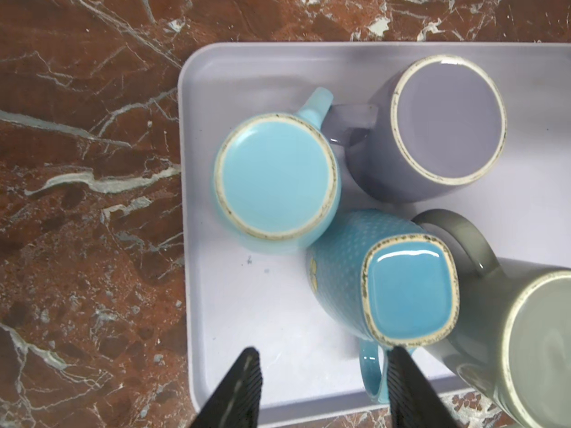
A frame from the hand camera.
**Question:** In this photo, which way should my eyes move to go from the handle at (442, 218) to the teal mug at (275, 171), right or left?
**Answer:** Left

**Question:** Which would survive longer if the image were gradually cropped from the right: the handle or the teal mug?
**Answer:** The teal mug

